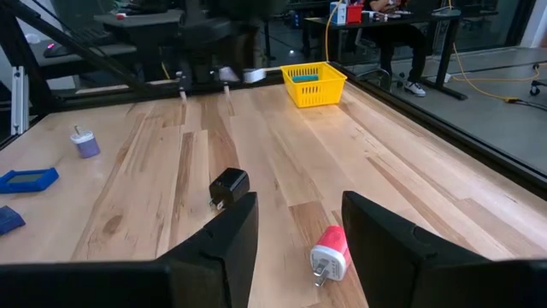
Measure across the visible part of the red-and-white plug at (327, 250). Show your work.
Physical size ≈ 3.8 cm
Edge pixels: (323, 234), (335, 280)
Apparent size = √((335 − 323)² + (280 − 234)²) = 48 px
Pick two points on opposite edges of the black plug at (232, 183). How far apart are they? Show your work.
Physical size ≈ 5.6 cm
Edge pixels: (210, 204), (246, 172)
Apparent size = √((246 − 210)² + (204 − 172)²) = 48 px
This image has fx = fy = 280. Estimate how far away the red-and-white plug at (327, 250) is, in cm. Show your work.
Depth = focal length × physical size / apparent size = 280 × 3.8 / 48 = 22.2 cm
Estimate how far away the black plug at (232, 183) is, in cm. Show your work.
Depth = focal length × physical size / apparent size = 280 × 5.6 / 48 = 32.7 cm
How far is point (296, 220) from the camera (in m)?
0.304
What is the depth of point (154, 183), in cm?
38.5
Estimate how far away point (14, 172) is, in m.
0.396
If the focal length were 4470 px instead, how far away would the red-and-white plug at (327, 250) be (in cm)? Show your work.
Depth = focal length × physical size / apparent size = 4470 × 3.8 / 48 = 353.9 cm
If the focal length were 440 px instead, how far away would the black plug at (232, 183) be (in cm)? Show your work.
Depth = focal length × physical size / apparent size = 440 × 5.6 / 48 = 51.3 cm
